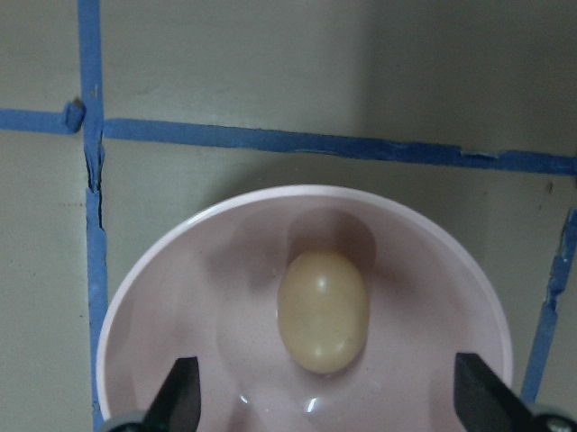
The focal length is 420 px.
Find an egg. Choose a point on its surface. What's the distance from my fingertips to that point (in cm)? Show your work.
Where the fingertips would meet: at (323, 366), depth ≈ 16.0 cm
Egg: at (323, 296), depth ≈ 18.2 cm
Forward = object depth - fingertip depth = 18.2 - 16.0 = 2.2 cm
Right of the fingertips ≈ 0.2 cm
Down from the fingertips ≈ -2.3 cm
Distance = √(forward² + right² + down²) = √(2.2² + 0.2² + (-2.3)²) = 3.2 cm
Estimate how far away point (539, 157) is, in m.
0.200
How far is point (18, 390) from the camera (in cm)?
23.1
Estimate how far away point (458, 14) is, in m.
0.184
